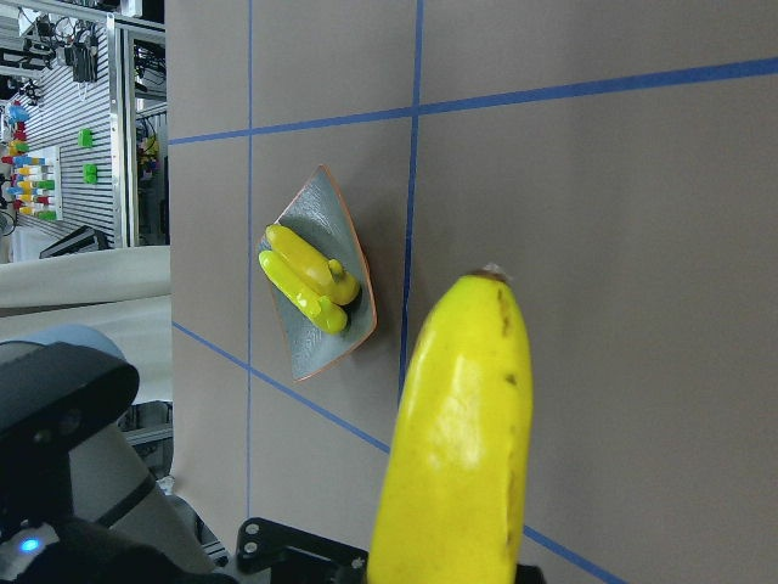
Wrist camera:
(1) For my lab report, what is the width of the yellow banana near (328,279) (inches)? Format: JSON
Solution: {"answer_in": 1.5}
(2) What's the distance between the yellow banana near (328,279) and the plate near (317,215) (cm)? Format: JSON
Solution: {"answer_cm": 9.8}
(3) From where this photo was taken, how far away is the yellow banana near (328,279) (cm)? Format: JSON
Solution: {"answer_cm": 63.6}
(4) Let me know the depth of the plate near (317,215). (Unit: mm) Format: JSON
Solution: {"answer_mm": 690}
